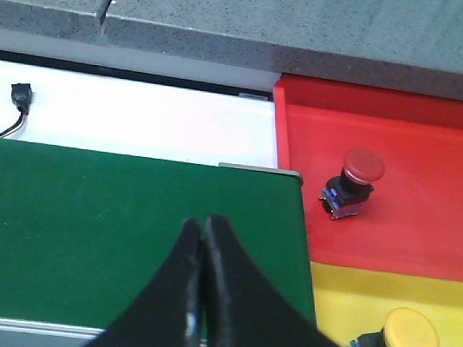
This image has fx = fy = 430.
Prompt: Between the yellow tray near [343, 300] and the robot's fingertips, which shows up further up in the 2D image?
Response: The robot's fingertips

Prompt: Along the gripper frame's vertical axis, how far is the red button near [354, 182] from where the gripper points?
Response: Down 11.3 centimetres

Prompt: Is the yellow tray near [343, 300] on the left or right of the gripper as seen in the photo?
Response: Right

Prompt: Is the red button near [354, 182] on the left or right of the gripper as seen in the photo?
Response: Right

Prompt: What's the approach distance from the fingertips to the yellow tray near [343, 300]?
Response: About 21.3 centimetres

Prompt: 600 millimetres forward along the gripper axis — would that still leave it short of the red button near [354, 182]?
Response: No

